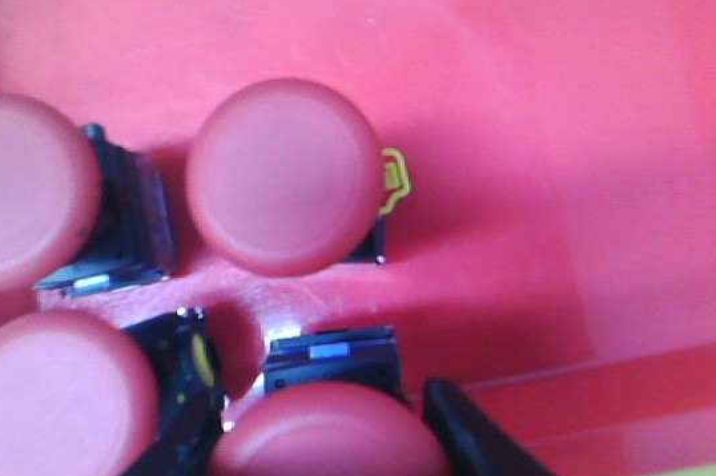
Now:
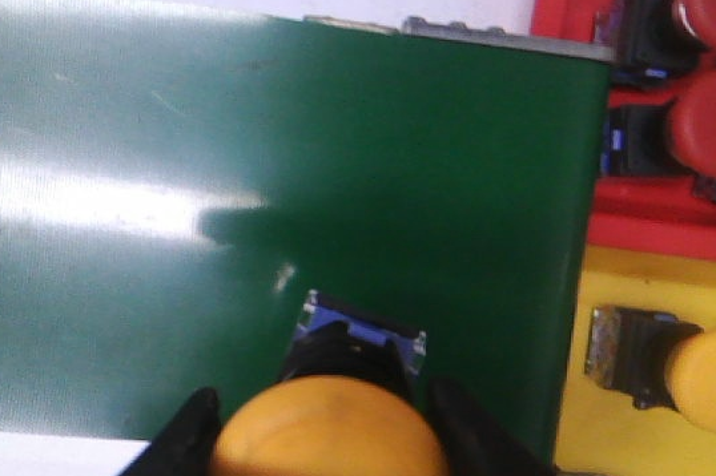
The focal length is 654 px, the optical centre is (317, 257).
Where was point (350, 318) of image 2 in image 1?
moved
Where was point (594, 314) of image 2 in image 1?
out of view
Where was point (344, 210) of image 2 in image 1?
out of view
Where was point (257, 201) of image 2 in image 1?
out of view
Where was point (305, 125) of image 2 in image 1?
out of view
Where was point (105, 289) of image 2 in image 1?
out of view
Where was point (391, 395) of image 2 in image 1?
on the gripper
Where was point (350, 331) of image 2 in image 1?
moved
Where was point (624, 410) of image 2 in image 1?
out of view
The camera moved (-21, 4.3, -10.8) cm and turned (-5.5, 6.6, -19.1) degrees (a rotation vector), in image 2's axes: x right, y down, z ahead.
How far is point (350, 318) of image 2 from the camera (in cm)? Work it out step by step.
In image 1: it moved, so can't triangulate
Depth by eye: about 13.7 cm
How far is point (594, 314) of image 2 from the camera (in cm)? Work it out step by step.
In image 1: out of view, so can't triangulate
Depth by eye: about 29.8 cm
